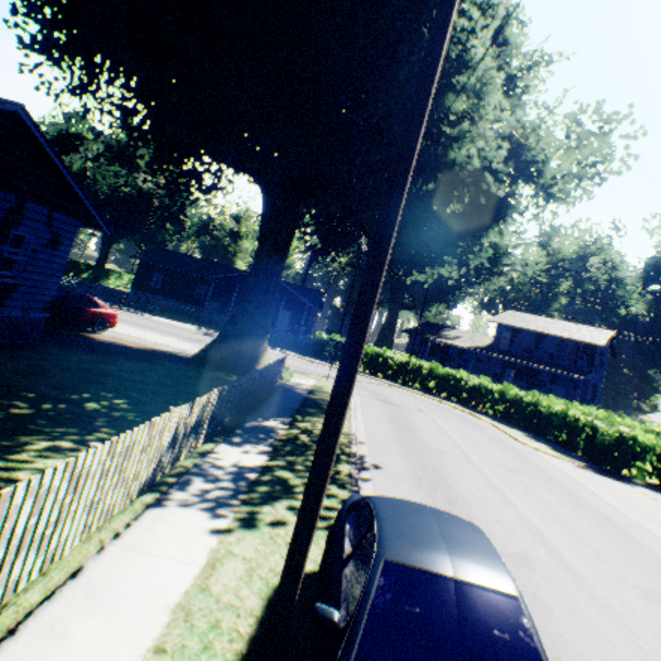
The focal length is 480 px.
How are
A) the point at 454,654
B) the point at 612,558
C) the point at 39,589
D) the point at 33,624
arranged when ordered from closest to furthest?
1. the point at 454,654
2. the point at 33,624
3. the point at 39,589
4. the point at 612,558

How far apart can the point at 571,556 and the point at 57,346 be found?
56.1 feet

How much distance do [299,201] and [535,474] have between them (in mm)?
15657

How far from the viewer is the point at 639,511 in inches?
619

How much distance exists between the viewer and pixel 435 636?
12.7 ft

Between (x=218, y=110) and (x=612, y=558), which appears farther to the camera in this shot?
(x=218, y=110)

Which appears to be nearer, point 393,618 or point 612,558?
point 393,618

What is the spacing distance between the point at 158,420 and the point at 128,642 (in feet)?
10.9

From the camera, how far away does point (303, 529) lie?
491 cm

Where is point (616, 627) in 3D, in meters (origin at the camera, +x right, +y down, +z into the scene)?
(4.48, 4.56, 7.67)

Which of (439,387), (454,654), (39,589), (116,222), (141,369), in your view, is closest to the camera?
(454,654)

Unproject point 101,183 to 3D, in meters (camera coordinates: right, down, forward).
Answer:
(-26.49, -17.44, 56.68)

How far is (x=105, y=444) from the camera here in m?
6.18

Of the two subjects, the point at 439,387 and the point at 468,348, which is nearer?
the point at 439,387

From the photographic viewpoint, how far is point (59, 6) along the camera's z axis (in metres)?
20.7

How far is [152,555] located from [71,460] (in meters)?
1.75

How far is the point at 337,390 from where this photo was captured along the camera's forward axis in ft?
16.0

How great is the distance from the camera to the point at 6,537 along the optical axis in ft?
15.5

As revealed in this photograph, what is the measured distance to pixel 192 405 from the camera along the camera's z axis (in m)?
9.45

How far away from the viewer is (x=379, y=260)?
4.83m

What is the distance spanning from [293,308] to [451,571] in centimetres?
5126

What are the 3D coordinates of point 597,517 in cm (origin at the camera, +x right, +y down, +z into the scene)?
(764, 525, 1375)

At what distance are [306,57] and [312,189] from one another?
6.99 metres
